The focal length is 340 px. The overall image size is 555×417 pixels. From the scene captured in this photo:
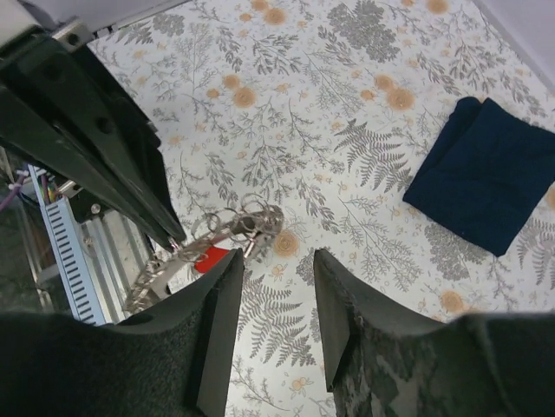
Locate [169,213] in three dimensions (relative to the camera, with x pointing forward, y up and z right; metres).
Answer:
(0.213, -0.001, -0.070)

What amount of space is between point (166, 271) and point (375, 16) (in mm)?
617

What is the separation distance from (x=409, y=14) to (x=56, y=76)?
0.645 meters

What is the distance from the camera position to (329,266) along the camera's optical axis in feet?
0.384

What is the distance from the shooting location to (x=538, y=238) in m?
0.499

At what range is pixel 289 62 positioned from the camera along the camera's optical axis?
0.596 m

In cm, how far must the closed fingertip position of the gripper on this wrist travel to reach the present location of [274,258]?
35.6

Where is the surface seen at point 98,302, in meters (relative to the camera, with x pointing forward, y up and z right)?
(0.490, -0.131, -0.265)

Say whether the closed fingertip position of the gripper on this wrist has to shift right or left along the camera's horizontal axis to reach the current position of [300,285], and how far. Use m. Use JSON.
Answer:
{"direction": "right", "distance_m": 0.029}

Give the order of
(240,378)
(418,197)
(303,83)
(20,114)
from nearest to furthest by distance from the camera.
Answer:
(20,114)
(240,378)
(418,197)
(303,83)

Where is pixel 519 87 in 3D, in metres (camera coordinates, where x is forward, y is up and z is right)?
(0.572, 0.213, 0.406)

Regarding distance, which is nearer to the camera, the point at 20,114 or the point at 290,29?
the point at 20,114

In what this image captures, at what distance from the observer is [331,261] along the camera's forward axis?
0.123 metres

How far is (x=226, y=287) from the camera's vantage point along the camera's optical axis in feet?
0.344

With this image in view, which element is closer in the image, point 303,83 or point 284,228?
point 284,228

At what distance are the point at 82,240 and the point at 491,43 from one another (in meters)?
0.766

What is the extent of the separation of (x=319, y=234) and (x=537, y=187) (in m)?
0.312

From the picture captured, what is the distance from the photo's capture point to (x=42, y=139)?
0.175 metres

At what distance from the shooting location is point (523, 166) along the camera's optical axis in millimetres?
485

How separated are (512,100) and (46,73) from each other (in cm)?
65.6

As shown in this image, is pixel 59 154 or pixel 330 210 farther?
pixel 330 210

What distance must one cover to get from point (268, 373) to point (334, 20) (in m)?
0.605

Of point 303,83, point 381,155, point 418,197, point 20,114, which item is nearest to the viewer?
point 20,114

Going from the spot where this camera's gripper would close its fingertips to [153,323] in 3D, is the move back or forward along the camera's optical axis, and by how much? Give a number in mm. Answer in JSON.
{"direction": "back", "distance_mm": 81}

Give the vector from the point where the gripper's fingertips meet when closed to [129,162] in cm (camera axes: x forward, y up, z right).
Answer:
(4.5, 4.7, -8.6)

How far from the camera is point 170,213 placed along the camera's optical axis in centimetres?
21.8

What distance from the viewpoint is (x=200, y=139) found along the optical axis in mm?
559
